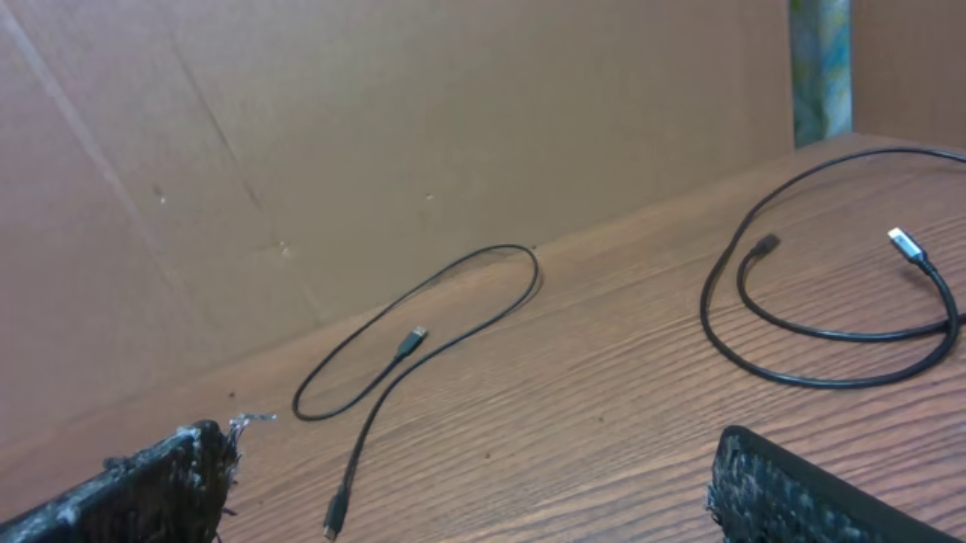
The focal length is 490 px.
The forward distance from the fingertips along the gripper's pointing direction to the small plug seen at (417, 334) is 14.8 in.
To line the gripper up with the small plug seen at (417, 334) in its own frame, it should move 2.7 in to the left and 8.2 in down.
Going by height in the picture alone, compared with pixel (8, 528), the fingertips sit higher.
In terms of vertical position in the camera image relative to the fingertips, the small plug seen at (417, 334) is further up.
